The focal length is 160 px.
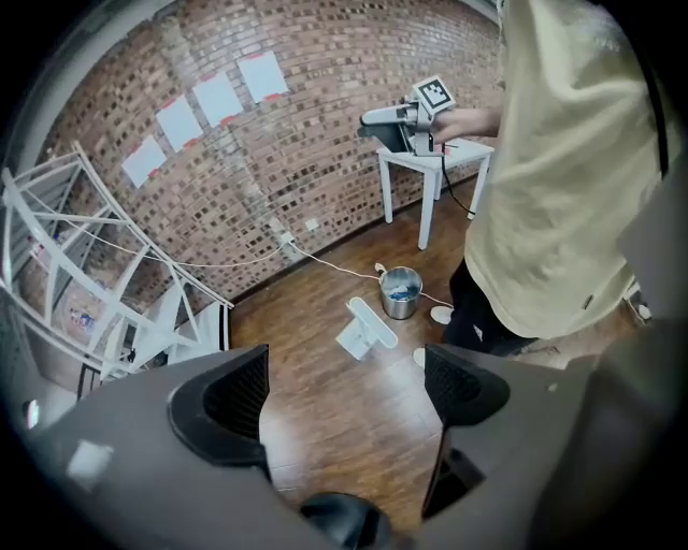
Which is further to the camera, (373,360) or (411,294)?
(411,294)

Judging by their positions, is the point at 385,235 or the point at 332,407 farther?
the point at 385,235

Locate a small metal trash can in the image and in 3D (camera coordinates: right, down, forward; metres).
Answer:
(402, 292), at (0.399, 0.165, 1.126)

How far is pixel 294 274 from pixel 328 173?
0.98 m

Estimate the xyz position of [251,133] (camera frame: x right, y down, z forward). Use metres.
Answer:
(-0.588, -0.836, 0.732)

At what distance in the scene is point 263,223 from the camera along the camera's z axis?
116.7 centimetres

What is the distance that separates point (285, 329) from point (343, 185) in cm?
127.4

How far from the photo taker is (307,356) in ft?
3.47

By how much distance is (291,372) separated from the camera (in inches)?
39.64

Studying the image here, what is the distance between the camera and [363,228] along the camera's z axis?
1.65 m

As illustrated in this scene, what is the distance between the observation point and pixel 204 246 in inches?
40.48

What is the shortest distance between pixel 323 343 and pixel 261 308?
72.6cm

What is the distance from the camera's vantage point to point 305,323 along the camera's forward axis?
1218 mm

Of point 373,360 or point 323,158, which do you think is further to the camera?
point 323,158

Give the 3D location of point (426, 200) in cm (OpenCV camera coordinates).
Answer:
(55.0, -48.5, 101.7)

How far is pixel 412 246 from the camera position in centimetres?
143.4

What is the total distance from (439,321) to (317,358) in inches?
33.98

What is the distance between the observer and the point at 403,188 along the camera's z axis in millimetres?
1531
